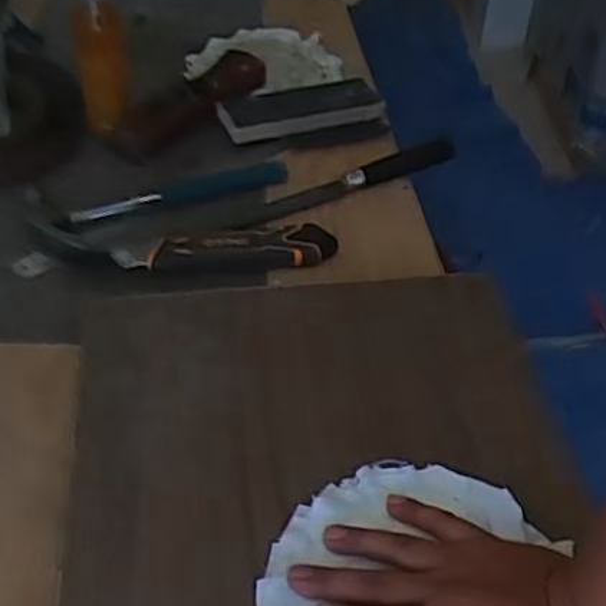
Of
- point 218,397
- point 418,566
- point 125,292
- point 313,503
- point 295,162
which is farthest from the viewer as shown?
point 295,162

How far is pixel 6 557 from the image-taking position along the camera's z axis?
0.533 metres

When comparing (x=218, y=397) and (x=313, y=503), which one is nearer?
(x=313, y=503)

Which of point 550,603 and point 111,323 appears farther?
point 111,323

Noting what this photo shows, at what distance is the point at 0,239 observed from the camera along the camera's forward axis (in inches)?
29.48

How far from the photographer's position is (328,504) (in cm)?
53.8

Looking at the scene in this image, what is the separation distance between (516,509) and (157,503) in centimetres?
23.1

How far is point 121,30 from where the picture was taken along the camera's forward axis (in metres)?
0.825

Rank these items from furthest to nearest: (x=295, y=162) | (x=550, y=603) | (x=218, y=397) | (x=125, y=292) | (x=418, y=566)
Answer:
(x=295, y=162), (x=125, y=292), (x=218, y=397), (x=418, y=566), (x=550, y=603)

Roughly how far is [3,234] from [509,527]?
499 millimetres

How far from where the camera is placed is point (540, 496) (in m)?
0.536

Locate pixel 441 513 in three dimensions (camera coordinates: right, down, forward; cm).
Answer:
(8.6, 13.0, 52.0)

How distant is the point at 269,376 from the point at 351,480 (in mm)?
110

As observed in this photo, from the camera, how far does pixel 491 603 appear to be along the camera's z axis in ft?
1.479

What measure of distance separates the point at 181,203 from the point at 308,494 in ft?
1.238

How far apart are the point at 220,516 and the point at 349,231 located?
36.4 cm

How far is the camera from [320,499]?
540mm

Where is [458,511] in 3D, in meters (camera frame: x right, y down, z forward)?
(0.100, 0.134, 0.539)

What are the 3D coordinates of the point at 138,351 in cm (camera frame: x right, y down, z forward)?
(-12.7, 3.7, 64.3)

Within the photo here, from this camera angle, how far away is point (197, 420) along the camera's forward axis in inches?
23.63

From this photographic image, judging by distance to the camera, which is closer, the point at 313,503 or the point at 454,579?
the point at 454,579

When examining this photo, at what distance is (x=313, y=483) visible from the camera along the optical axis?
22.28 inches

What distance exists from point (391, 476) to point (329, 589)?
0.314ft
